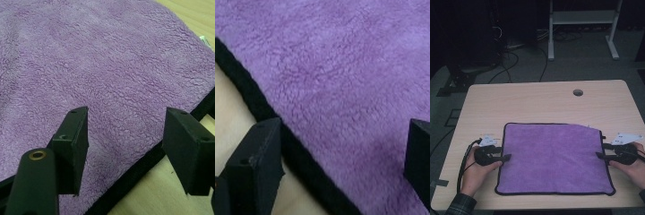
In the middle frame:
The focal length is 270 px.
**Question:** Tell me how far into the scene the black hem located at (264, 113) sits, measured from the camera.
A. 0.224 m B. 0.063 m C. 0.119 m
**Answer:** C

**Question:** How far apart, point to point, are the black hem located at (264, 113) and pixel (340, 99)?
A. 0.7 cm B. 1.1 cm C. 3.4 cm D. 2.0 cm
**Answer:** C

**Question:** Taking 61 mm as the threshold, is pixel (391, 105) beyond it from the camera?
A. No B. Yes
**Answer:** B

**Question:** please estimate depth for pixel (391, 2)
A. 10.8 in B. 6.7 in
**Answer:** B

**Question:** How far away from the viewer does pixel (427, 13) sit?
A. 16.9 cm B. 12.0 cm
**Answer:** A

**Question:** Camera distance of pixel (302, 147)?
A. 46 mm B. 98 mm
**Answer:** B

